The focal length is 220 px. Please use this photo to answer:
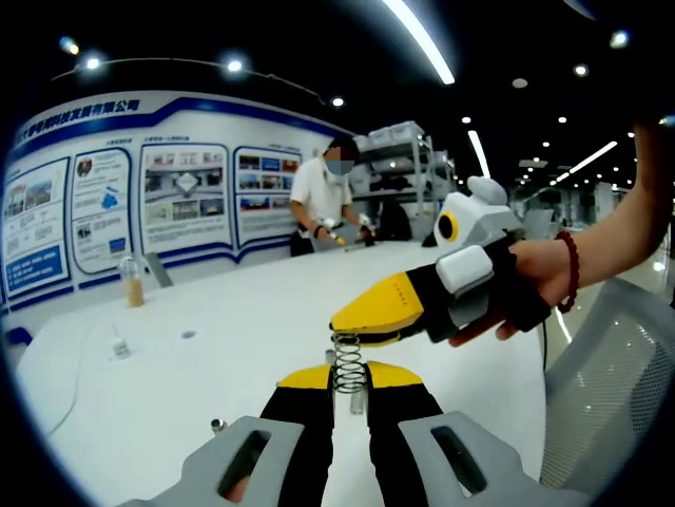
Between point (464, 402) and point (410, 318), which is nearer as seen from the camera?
point (410, 318)

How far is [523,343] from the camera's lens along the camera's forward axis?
10.56 inches

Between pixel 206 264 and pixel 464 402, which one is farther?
pixel 206 264

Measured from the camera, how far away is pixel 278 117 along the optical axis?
7.674 ft

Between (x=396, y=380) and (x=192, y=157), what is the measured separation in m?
2.380

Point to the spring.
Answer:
(347, 363)

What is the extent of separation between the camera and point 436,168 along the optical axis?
318.6 cm

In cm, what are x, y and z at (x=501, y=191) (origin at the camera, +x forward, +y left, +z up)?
(16.7, -15.0, 6.4)

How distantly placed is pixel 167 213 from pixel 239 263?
956 millimetres

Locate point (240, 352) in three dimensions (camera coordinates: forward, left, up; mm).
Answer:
(341, 180, -164)

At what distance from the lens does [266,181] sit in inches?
92.52

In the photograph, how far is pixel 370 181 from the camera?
2656 millimetres

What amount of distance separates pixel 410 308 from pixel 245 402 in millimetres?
247

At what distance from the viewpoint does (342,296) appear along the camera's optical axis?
2.014 ft

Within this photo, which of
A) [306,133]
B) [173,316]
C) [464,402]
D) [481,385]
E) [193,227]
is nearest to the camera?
[464,402]

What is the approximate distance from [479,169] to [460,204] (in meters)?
6.288

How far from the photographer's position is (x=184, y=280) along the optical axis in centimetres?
173.9

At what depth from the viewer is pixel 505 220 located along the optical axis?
0.147 meters
